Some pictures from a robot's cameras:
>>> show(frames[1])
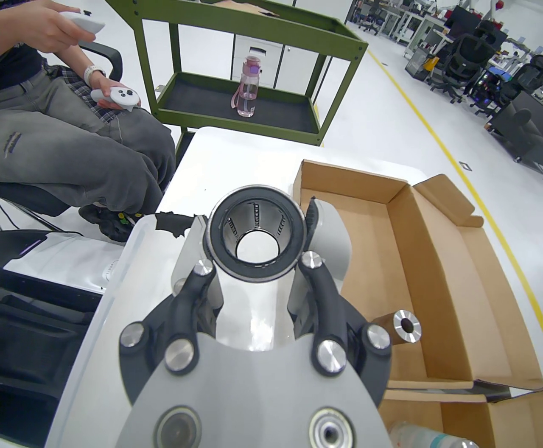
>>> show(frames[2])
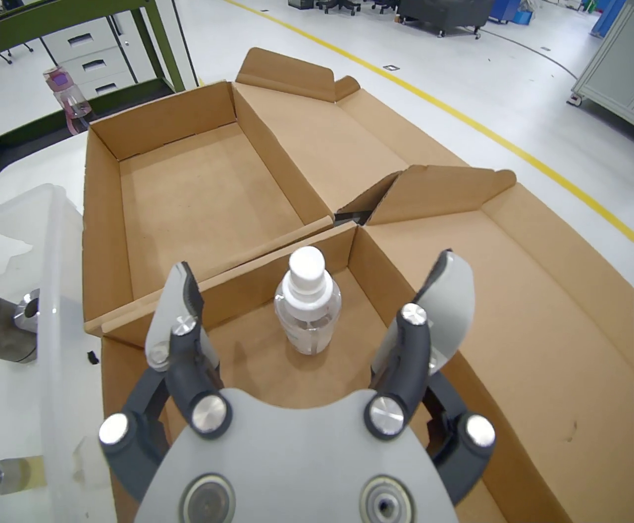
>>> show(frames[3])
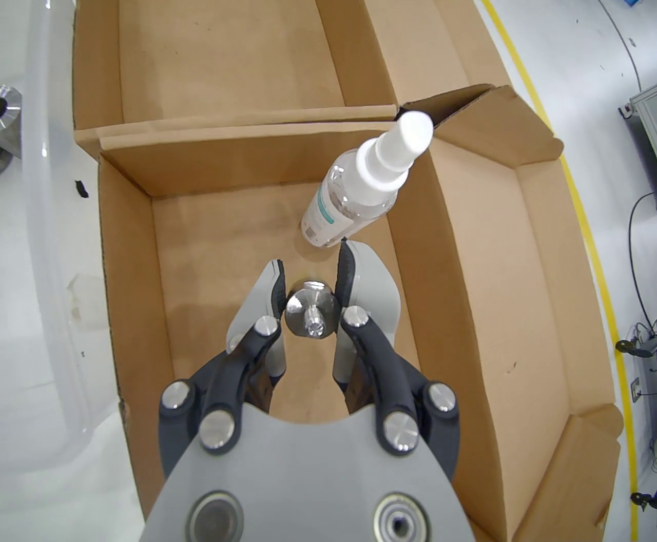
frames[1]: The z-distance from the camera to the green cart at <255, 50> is 147.4 cm.
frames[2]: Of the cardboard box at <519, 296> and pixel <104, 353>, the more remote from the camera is the cardboard box at <519, 296>.
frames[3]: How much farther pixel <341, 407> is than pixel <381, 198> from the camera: 8.8 cm.
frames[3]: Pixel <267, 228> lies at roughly 21.6 cm from the camera.
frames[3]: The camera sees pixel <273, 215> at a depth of 21.9 cm.
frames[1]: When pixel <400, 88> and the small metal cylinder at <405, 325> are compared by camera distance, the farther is pixel <400, 88>.
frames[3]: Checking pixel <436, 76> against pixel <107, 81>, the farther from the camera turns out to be pixel <436, 76>.
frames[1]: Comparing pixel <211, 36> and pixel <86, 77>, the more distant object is pixel <211, 36>.
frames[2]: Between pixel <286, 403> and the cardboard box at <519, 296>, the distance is 22.9 cm.
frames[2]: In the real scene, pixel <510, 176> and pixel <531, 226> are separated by 6.7 cm, point to point.
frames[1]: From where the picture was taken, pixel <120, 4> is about 46.3 cm away.
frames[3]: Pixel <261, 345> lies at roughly 8.2 cm from the camera.
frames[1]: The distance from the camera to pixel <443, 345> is 24.8 cm.
